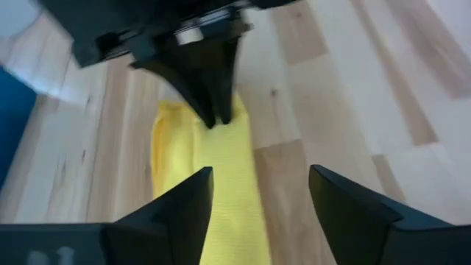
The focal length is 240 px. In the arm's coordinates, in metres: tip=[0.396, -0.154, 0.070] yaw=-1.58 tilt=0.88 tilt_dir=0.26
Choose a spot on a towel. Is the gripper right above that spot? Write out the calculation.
Towel: pixel (221, 169)
Spot straight below the gripper: (284, 207)
Gap right in the picture: about -0.045 m
Gap up in the picture: about 0.030 m
Picture right, in the arm's axes = (cos(yaw), sin(yaw)) = (cos(-1.58), sin(-1.58)) = (-0.009, -1.000)
Picture up, in the arm's axes = (-sin(yaw), cos(yaw)) = (1.000, -0.009)
Move = gap right * picture right + gap up * picture up = -0.045 * (-0.009, -1.000) + 0.030 * (1.000, -0.009) = (0.030, 0.045) m
Target = tip + move = (0.396, -0.154) + (0.030, 0.045) = (0.426, -0.109) m
Distance to move = sqrt(0.030^2 + 0.045^2) = 0.054 m
Lined up (within 0.02 m)? 0.054 >= 0.02, so no
